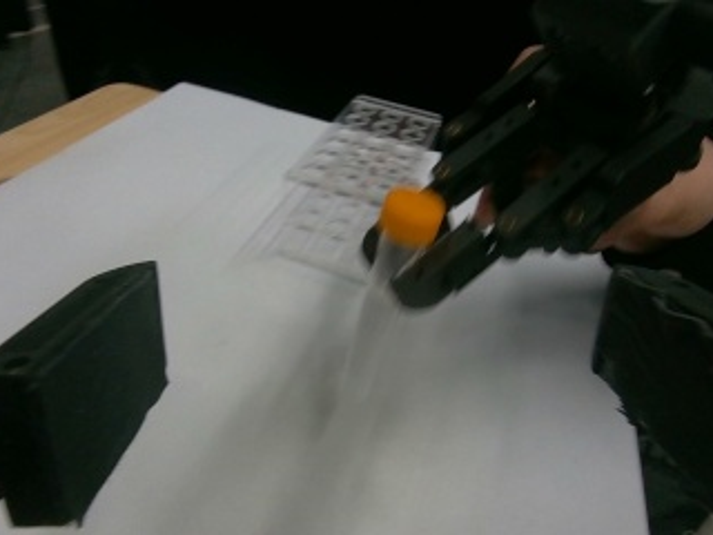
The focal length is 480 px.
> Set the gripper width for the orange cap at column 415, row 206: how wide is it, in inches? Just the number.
0.8
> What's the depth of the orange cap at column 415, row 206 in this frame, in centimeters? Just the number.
16.4
